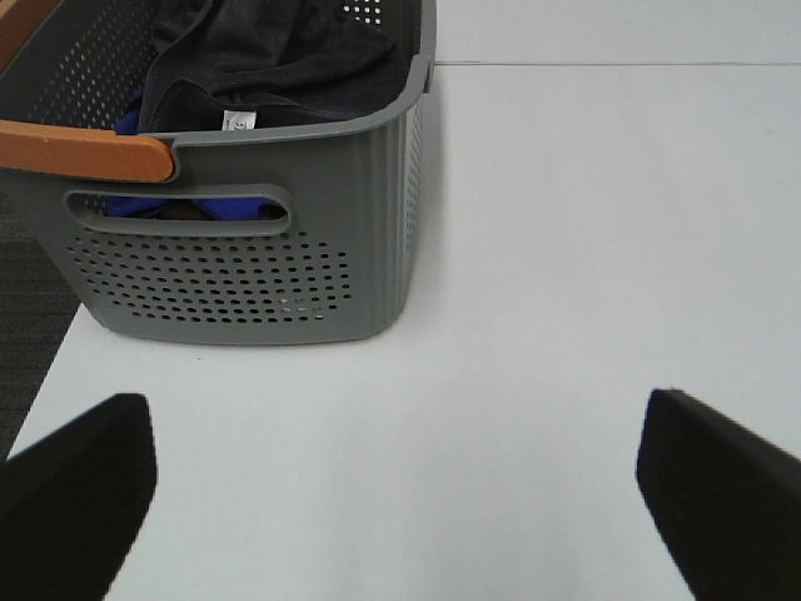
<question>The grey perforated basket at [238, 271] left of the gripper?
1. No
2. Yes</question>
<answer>2</answer>
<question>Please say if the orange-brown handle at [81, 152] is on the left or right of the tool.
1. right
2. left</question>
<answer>2</answer>
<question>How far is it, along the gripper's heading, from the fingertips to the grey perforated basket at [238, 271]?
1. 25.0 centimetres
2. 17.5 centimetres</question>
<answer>1</answer>
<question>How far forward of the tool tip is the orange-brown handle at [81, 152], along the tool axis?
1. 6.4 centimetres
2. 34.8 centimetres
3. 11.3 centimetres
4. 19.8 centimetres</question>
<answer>4</answer>
